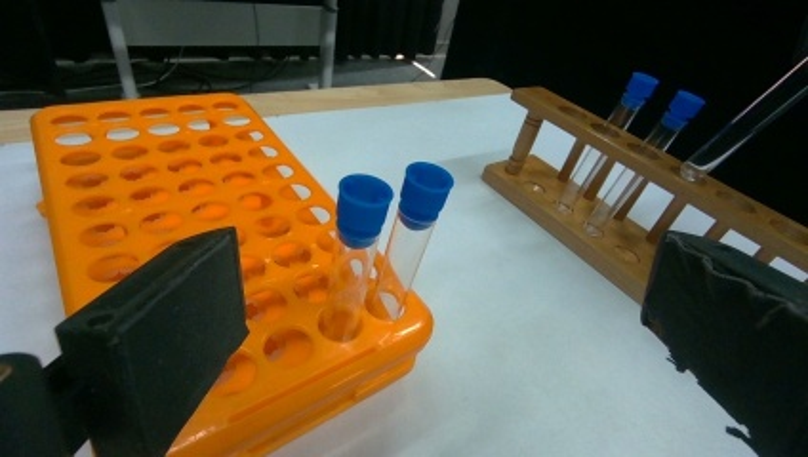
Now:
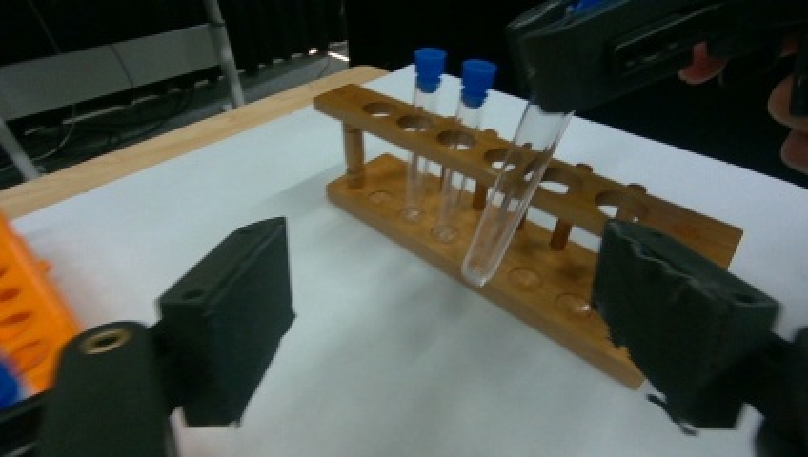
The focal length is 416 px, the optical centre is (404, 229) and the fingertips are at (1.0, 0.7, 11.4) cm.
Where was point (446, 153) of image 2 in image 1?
[640, 160]
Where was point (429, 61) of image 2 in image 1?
[645, 83]
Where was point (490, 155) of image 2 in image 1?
[672, 171]
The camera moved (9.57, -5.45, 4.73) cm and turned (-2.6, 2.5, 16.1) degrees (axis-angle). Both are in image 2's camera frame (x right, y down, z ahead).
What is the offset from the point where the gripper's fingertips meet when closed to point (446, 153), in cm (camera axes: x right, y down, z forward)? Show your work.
In image 1: (640, 160)
Lens distortion: small
With the camera's turn undone = (640, 160) rotated by (2.6, -2.5, -16.1) degrees = (589, 83)
Shift in x = 589 - 446 = 143 px
Pixels from centre = 589 - 404 = 185 px
Depth = (focal length × move right - pixels from centre × move ahead) / shift = (416 × 9.57 - 185 × 4.73) / 143 = (3981.12 - 875.05) / 143 = 3106.07 / 143 = 21.7 cm
Right of the camera = (x - centre x) × depth / focal length = (446 - 404) × 21.7 / 416 = 2.2 cm
Down from the camera = (y - centre y) × depth / focal length = (153 - 229) × 21.7 / 416 = -4.0 cm
From the fingertips = (right, down, depth) - fingertips = (2.2, -4.0, 21.7) - (1.0, 0.7, 11.4) = (1.2, -4.7, 10.3) cm
Between the fingers? no
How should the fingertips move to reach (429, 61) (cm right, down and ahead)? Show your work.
In image 1: (645, 83)
Lens distortion: small
With the camera's turn undone = (645, 83) rotated by (2.6, -2.5, -16.1) degrees = (574, 6)
Shift in x = 574 - 429 = 145 px
Pixels from centre = 574 - 404 = 170 px
Depth = (focal length × move right - pixels from centre × move ahead) / shift = (416 × 9.57 - 170 × 4.73) / 145 = (3981.12 - 804.1) / 145 = 3177.02 / 145 = 21.9 cm
Right of the camera = (x - centre x) × depth / focal length = (429 - 404) × 21.9 / 416 = 1.3 cm
Down from the camera = (y - centre y) × depth / focal length = (61 - 229) × 21.9 / 416 = -8.8 cm
From the fingertips = (right, down, depth) - fingertips = (1.3, -8.8, 21.9) - (1.0, 0.7, 11.4) = (0.3, -9.5, 10.5) cm
Between the fingers? no
